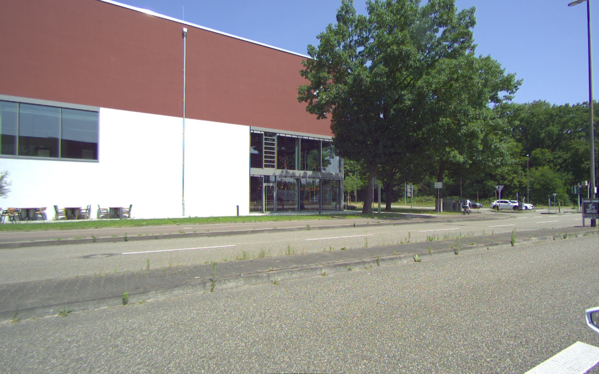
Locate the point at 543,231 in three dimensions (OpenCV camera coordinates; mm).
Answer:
(8449, 1403, 10716)

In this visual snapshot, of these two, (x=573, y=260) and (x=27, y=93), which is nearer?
(x=573, y=260)

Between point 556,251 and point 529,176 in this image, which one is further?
point 529,176

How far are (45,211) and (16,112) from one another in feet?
19.5

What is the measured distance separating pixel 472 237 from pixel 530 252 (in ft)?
4.67

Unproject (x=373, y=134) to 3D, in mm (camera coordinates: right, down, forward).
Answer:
(5063, -3714, 21710)

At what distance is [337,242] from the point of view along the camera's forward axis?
31.8ft

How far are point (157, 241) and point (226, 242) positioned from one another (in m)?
2.57

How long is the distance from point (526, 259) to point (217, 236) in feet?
31.6

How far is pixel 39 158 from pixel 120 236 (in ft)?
42.0

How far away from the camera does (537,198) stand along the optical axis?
213 feet

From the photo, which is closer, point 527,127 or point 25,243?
point 25,243

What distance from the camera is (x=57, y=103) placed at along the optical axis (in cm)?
1946

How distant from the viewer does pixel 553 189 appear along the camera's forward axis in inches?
2495

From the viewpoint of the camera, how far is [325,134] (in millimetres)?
30107

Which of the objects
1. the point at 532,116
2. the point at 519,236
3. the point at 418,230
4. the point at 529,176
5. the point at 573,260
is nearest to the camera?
the point at 573,260

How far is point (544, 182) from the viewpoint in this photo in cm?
6281

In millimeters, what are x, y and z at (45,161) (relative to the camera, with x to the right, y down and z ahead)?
(-16021, -1686, 19212)

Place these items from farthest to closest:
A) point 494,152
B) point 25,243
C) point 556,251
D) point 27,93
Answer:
1. point 494,152
2. point 27,93
3. point 25,243
4. point 556,251

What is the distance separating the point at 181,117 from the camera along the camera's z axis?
23.4 meters

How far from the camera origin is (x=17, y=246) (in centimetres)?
959

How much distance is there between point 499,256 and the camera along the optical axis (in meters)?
7.02

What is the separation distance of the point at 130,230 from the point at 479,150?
3697 centimetres
